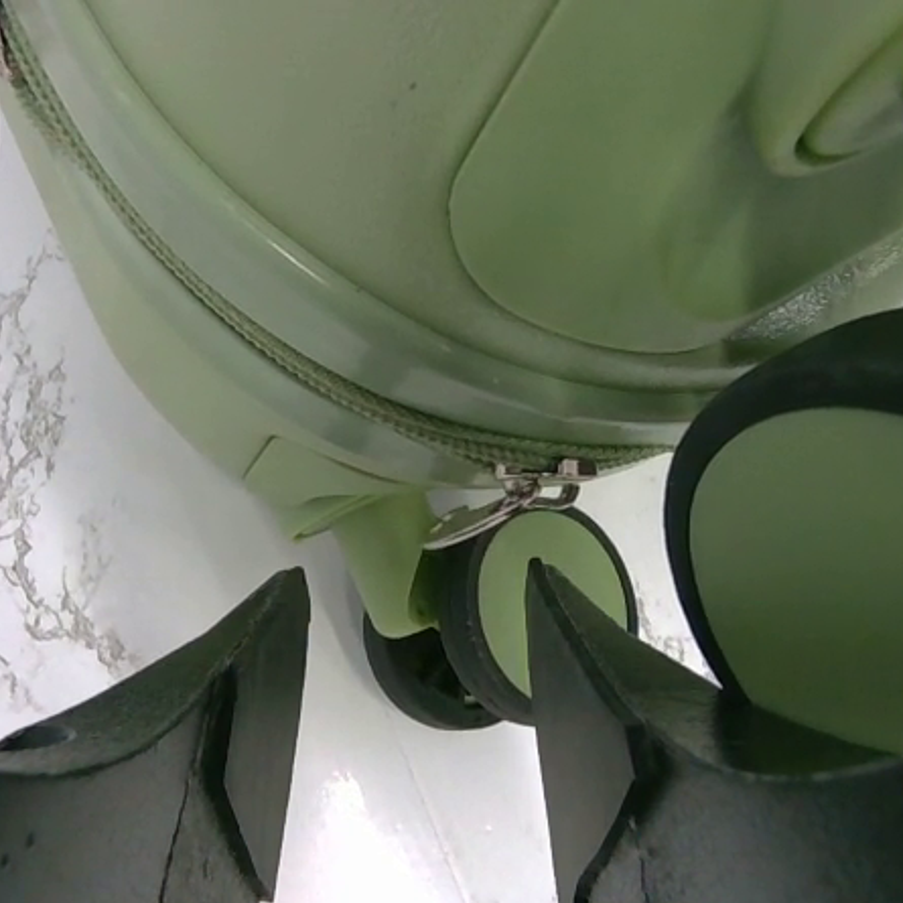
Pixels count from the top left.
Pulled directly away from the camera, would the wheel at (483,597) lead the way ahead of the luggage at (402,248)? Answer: yes
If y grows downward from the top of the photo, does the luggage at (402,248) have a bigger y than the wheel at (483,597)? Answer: no
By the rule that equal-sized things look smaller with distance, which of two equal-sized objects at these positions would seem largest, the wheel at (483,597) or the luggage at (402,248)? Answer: the luggage
